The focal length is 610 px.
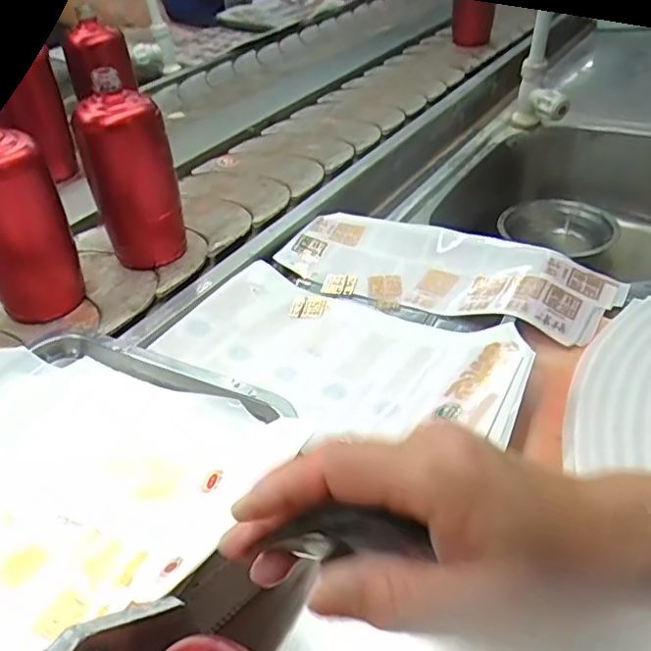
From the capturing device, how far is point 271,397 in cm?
41.8

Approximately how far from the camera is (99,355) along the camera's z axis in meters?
0.49

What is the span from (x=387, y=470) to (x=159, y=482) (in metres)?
0.24

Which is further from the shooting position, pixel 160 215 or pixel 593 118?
pixel 593 118

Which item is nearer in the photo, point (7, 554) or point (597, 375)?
point (7, 554)

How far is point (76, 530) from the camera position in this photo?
0.36 m

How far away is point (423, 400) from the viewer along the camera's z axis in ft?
1.56

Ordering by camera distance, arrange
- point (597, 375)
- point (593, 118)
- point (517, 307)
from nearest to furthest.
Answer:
point (597, 375)
point (517, 307)
point (593, 118)

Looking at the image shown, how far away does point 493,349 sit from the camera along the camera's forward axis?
1.603ft

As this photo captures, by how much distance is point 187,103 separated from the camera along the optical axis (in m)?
1.12

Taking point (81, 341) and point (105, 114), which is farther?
point (105, 114)

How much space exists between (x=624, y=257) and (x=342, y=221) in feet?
1.58

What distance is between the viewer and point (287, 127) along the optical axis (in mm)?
1011

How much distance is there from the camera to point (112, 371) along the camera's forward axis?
1.566 feet

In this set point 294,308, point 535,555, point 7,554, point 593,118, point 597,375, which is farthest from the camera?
point 593,118

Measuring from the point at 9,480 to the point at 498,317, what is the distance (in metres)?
0.40

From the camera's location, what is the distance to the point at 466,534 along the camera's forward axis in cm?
18.6

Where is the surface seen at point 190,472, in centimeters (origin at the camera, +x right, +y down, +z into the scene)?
(-8.6, 9.3, 38.8)

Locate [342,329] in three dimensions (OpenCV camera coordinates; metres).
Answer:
(0.016, 0.004, 0.569)

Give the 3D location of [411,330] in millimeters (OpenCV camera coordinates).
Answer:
(79, 5, 559)

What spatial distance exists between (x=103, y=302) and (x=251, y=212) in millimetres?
227

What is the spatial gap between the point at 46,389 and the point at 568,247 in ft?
2.51

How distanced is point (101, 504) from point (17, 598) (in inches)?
2.59
